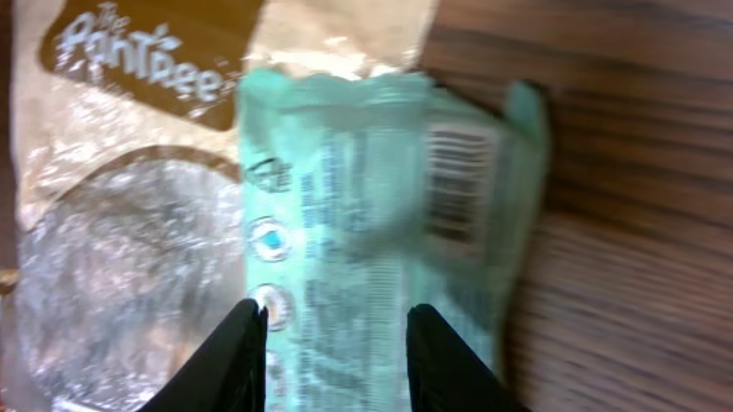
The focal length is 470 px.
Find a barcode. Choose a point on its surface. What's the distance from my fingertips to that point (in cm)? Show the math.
Where the fingertips would meet: pixel (348, 325), depth ≈ 9.5 cm
Barcode: pixel (462, 145), depth ≈ 10.6 cm
Forward = object depth − fingertip depth = 10.6 − 9.5 = 1.1 cm
Right of the fingertips ≈ 2.6 cm
Down from the fingertips ≈ -3.6 cm
Total distance = √(forward² + right² + down²) = √(1.1² + 2.6² + (-3.6)²) = 4.6 cm
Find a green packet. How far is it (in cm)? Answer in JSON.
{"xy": [393, 177], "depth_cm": 10.9}
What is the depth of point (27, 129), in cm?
15.0
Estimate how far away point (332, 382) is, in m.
0.124
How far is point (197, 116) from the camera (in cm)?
14.4
